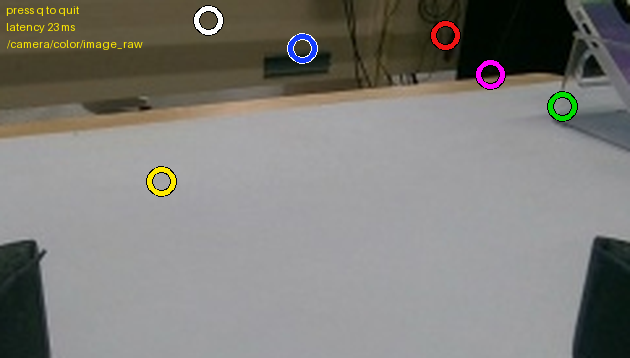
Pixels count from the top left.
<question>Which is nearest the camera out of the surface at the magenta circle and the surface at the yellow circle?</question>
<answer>surface at the yellow circle</answer>
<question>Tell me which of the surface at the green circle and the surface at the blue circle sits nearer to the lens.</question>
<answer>surface at the green circle</answer>
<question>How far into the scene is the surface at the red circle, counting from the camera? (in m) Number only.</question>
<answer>1.9</answer>
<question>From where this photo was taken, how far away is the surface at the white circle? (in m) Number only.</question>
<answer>1.5</answer>
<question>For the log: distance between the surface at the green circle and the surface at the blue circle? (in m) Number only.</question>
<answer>1.2</answer>
